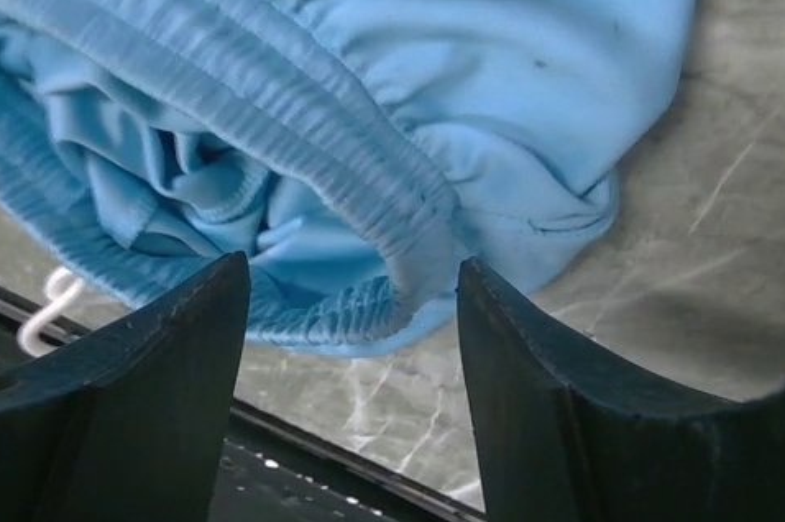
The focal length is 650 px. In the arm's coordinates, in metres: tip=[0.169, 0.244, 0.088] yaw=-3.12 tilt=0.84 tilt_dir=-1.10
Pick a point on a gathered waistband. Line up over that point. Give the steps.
Gathered waistband: pixel (376, 197)
Spot straight below the gripper: (378, 259)
Error right in the image ≈ -0.004 m
Error up in the image ≈ 0.015 m
Image right, in the arm's axes = (cos(yaw), sin(yaw)) = (cos(-3.12), sin(-3.12)) = (-1.000, -0.022)
Image up, in the arm's axes = (-sin(yaw), cos(yaw)) = (0.022, -1.000)
Move = error right · image right + error up · image up = -0.004 · (-1.000, -0.022) + 0.015 · (0.022, -1.000) = (0.004, -0.015) m
Goal = tip + move = (0.169, 0.244) + (0.004, -0.015) = (0.173, 0.229) m
Distance to move = √(0.004² + (-0.015)²) = 0.016 m
Lined up before the move (within 0.02 m)? 0.016 < 0.02, so yes
